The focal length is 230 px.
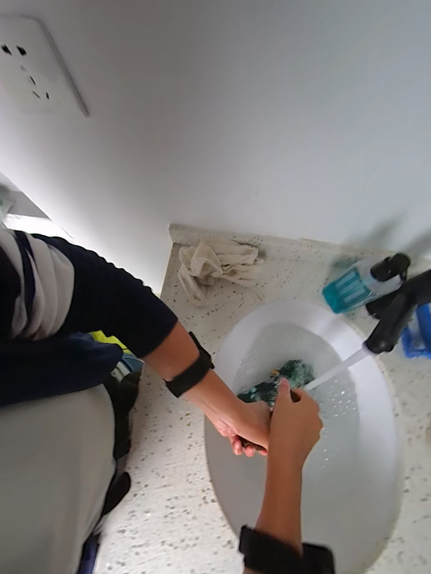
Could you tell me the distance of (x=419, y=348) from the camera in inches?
15.54

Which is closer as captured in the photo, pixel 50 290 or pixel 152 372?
pixel 50 290

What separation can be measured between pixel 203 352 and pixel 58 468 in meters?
0.191

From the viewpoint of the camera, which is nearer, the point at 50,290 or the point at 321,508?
the point at 50,290

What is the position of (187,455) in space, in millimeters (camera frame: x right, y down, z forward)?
(-44, 265, 354)

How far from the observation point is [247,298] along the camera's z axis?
0.451m

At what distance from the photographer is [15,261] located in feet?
0.535

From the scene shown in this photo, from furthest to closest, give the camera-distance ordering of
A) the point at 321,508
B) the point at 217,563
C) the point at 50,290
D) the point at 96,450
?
the point at 321,508
the point at 217,563
the point at 96,450
the point at 50,290

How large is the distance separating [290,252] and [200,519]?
0.466 metres

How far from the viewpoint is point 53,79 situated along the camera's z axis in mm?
237

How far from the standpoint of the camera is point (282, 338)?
0.529 m

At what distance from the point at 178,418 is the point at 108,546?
179 mm

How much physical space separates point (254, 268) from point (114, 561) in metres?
0.479

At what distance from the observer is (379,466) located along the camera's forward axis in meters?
0.380

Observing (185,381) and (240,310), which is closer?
(185,381)

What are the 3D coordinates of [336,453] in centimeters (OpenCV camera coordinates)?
(22.9, 31.7, 42.7)

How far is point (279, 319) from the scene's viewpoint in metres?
0.518

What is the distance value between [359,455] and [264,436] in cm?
24.5

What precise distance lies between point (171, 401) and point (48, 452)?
23.6 cm

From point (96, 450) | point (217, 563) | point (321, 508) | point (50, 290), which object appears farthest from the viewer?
point (321, 508)

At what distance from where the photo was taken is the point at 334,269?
47.2 cm

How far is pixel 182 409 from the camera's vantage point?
379 millimetres

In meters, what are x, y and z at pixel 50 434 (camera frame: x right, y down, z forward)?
(-0.124, 0.111, 0.169)
